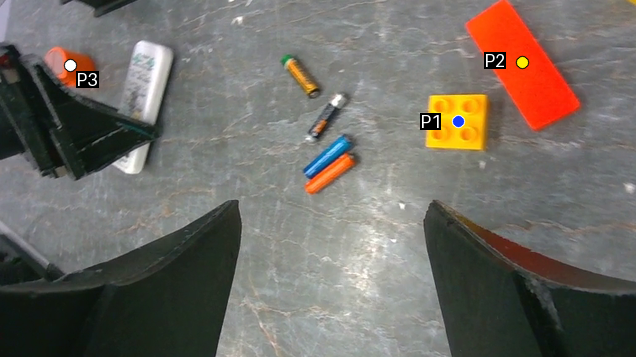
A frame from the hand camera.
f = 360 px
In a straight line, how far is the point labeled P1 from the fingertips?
10.3 centimeters
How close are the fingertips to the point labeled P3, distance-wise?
42.9 centimeters
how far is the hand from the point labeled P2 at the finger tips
13.8 centimeters
